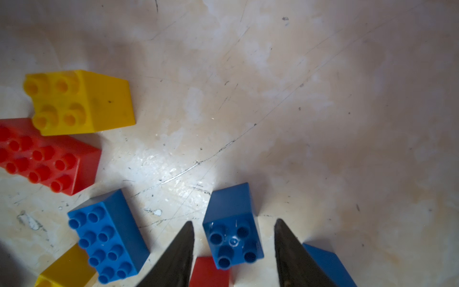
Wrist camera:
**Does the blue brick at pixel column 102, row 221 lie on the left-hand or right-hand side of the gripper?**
Left.

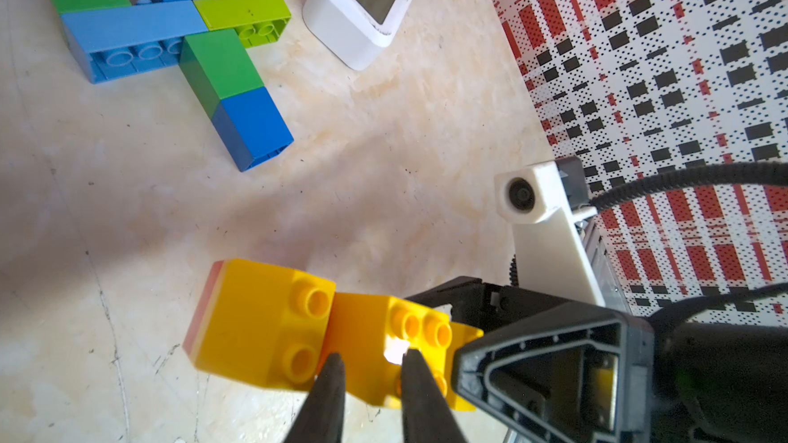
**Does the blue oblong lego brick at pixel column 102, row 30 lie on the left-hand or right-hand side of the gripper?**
Left.

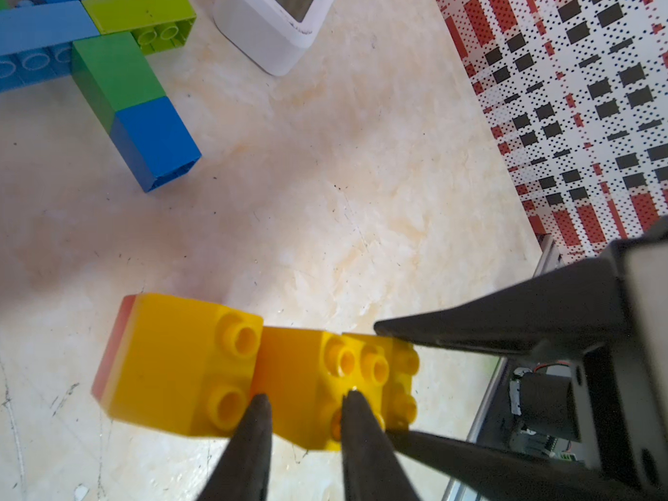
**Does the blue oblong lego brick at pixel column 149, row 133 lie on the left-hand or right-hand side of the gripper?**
Left.

